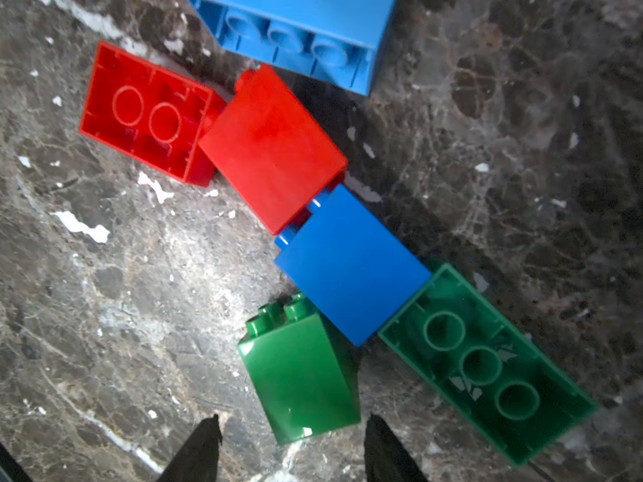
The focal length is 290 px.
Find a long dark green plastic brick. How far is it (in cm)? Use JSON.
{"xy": [450, 335], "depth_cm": 10.1}
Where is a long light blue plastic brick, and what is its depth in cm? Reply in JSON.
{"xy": [317, 38], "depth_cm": 9.1}
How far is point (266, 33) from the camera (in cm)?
10.4
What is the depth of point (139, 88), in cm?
10.8
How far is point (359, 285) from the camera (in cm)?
9.2
